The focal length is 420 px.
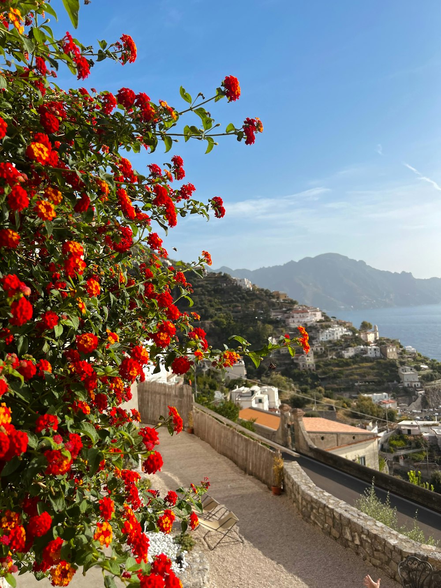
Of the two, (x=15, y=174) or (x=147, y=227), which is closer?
(x=15, y=174)

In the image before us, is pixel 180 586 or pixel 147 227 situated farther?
pixel 147 227

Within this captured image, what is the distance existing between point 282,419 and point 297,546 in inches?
223

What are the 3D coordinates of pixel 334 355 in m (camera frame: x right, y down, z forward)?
(16.08, 8.67, 59.41)

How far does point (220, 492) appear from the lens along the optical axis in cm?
752

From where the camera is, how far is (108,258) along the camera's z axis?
1999 millimetres

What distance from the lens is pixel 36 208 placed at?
139 centimetres

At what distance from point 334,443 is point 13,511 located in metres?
16.4

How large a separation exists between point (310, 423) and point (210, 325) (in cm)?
2603

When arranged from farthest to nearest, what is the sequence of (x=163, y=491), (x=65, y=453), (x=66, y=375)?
(x=163, y=491), (x=66, y=375), (x=65, y=453)

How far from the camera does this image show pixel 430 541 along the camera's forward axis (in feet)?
18.4

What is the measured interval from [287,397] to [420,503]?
3172 cm

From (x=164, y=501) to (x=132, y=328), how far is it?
0.86m

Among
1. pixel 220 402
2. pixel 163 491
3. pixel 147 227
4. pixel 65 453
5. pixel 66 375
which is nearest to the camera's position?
pixel 65 453

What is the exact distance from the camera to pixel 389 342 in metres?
66.1

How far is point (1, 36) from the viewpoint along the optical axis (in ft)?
4.71

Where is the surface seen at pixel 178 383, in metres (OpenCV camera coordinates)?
(-1.35, 2.89, 13.72)

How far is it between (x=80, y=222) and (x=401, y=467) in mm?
29117

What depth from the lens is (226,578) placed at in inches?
194

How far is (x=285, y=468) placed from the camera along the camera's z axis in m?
7.51

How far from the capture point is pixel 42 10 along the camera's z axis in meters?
1.49

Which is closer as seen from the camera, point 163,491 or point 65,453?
point 65,453

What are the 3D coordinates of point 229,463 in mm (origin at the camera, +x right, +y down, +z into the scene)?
(201, 3604, 8977)
